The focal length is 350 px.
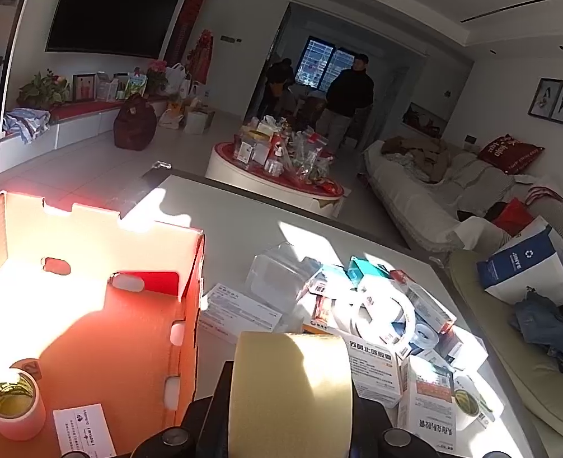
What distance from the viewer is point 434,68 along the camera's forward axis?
14.187 feet

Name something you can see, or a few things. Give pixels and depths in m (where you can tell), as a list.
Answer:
- pale tape roll (12, 403): 0.171 m
- wide beige tape roll (291, 400): 0.075 m
- red cardboard box (182, 339)
- white card (85, 431): 0.172 m

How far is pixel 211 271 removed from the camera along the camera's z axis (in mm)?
443

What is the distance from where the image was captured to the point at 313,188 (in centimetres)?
171.2

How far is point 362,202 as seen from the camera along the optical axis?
10.109 feet

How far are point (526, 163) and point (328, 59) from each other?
13.689 ft

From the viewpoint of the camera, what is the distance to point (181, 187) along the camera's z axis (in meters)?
0.658

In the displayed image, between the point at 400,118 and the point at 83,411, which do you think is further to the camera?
the point at 400,118

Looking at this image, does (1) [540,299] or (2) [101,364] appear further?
(1) [540,299]

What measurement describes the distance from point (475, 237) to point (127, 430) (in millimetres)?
1575

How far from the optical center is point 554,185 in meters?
1.778

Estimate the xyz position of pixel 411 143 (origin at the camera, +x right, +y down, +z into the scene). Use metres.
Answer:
(1.410, -0.973, 3.514)

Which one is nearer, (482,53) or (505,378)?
(505,378)

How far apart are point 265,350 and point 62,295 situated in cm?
30.8

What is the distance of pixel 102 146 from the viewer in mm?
2271

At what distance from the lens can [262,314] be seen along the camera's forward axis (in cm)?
37.3

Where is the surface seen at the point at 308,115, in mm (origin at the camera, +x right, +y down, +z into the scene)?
(454, -1987, 5757)

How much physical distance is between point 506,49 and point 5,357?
415.1cm
